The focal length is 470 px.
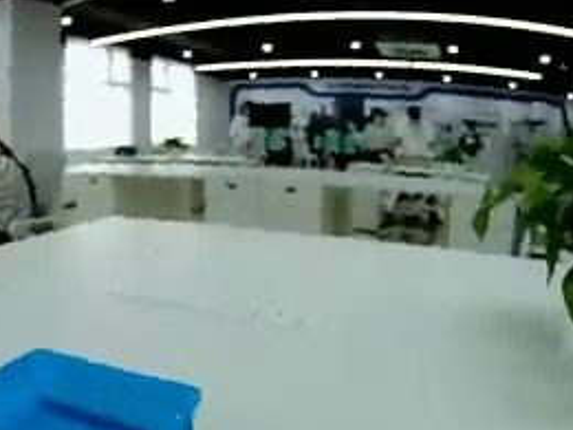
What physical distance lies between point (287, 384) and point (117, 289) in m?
0.378

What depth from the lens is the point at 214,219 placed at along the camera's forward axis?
9.991 ft

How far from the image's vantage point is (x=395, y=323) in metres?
0.598

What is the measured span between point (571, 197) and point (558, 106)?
5370 mm

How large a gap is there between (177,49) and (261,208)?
339.3 centimetres

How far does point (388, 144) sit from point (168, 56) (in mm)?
2841

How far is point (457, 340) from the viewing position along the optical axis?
0.539 metres

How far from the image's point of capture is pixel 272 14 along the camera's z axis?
4.895 metres

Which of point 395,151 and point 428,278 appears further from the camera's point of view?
point 395,151

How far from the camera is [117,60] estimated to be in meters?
5.082

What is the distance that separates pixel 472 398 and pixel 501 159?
3.153 meters

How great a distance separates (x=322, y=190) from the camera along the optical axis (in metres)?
2.863

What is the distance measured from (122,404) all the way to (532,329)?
0.531 meters

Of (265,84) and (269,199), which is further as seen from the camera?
(265,84)

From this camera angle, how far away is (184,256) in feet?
3.010

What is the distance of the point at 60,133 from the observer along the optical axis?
422.3 centimetres

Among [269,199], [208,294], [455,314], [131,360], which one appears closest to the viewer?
[131,360]

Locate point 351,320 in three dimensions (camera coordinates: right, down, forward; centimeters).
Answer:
(8.9, 13.8, 60.2)

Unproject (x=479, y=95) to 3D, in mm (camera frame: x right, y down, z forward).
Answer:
(2299, -1389, 5001)

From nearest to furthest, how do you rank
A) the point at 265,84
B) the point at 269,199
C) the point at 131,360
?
the point at 131,360 < the point at 269,199 < the point at 265,84

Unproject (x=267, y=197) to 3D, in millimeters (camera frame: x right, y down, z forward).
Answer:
(-116, -110, 2914)

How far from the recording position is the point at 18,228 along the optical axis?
6.671 feet
